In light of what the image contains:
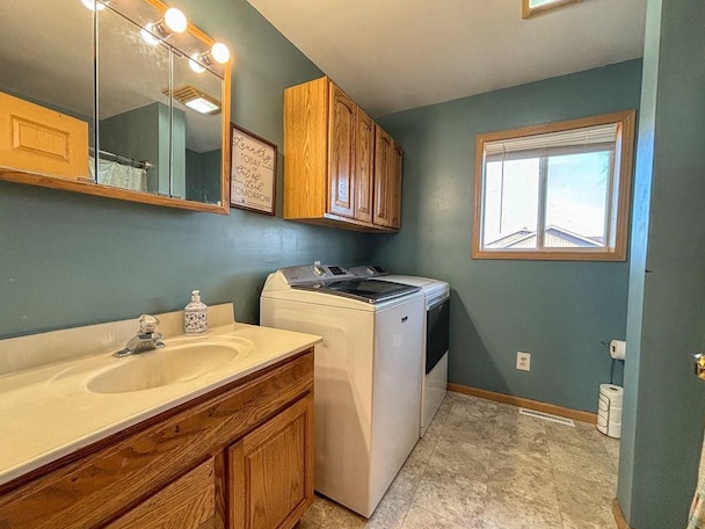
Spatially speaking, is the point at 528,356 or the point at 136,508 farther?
the point at 528,356

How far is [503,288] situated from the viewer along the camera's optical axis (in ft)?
7.68

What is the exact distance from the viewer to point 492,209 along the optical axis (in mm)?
2419

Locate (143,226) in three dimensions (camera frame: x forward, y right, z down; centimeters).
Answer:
(110, -79, -14)

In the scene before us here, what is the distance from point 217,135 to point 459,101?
6.61 ft

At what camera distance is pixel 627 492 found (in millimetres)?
1197

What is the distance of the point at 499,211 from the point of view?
2406 mm

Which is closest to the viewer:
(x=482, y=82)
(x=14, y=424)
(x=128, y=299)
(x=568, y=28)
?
(x=14, y=424)

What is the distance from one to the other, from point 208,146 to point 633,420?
2.09 meters

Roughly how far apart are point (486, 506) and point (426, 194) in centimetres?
213

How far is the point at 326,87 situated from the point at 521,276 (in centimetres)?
191

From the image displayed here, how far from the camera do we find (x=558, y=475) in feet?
5.13

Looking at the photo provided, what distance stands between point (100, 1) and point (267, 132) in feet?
2.57

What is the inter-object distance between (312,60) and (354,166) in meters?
0.78

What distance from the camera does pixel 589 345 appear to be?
6.85 feet

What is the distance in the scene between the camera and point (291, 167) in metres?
1.73

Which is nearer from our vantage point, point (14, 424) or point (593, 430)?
point (14, 424)

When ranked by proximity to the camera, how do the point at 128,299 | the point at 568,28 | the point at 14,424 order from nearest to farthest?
1. the point at 14,424
2. the point at 128,299
3. the point at 568,28

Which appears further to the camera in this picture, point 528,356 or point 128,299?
point 528,356

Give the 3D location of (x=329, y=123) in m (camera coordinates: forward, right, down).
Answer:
(1.64, -0.13, -0.78)

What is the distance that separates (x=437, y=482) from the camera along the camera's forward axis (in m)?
1.50

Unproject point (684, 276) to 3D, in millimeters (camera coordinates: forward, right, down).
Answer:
(1076, 1199, 45)

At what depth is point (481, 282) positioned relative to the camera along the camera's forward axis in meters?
2.41
